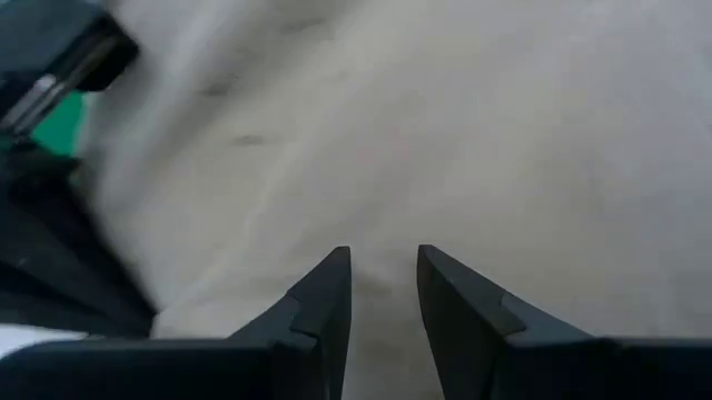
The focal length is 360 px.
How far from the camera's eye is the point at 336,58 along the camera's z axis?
0.157 m

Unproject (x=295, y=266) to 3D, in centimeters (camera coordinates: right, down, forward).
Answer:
(-2.5, 2.5, 14.1)

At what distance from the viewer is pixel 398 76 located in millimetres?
147

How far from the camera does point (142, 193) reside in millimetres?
157

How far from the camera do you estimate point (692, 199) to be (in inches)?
4.46

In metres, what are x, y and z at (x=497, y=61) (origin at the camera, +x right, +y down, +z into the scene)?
(0.052, -0.053, 0.135)

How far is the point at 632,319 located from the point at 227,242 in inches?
5.79

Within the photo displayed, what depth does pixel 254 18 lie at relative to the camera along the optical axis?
0.159 meters

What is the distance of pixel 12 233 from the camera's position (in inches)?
4.91

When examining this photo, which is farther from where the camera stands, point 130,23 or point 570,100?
point 130,23

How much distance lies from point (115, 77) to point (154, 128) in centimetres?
3.5

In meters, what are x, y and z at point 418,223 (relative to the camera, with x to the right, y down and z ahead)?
(0.022, 0.008, 0.131)

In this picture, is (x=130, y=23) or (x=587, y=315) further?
(x=130, y=23)

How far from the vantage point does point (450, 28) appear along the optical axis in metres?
0.144

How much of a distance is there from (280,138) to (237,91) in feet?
0.100

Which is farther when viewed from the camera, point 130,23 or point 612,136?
point 130,23

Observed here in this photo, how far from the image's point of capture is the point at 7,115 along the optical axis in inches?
4.78

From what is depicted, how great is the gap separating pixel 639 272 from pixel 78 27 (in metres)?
0.195

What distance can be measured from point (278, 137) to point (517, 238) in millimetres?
103

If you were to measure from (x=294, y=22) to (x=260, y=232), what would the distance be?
9.6cm

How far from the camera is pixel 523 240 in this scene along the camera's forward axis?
12.0cm
